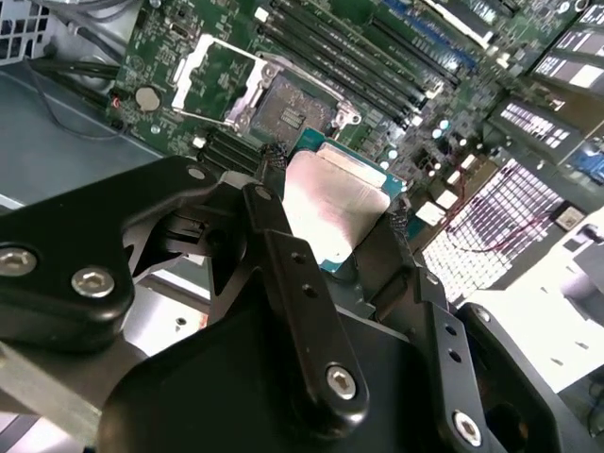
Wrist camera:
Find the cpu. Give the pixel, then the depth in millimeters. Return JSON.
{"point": [333, 205], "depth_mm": 148}

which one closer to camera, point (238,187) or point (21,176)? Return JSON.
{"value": "point (238,187)"}

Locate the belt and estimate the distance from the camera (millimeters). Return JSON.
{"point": null, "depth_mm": null}

